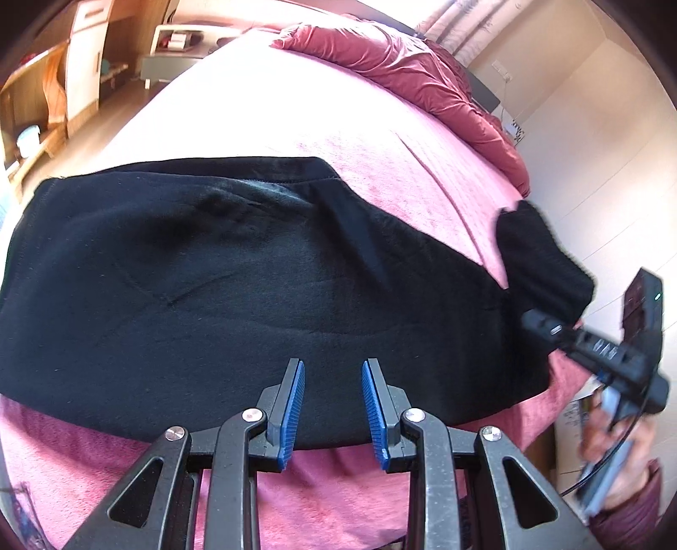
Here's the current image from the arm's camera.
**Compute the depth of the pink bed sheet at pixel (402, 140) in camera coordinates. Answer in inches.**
18.9 in.

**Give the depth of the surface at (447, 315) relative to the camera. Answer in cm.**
27.2 cm.

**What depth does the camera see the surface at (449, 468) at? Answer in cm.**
5.2 cm.

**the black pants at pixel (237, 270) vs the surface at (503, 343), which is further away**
The surface at (503, 343).

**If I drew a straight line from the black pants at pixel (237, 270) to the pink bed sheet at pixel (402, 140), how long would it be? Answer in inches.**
19.2 in.

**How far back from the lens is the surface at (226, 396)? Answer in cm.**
14.0 cm.

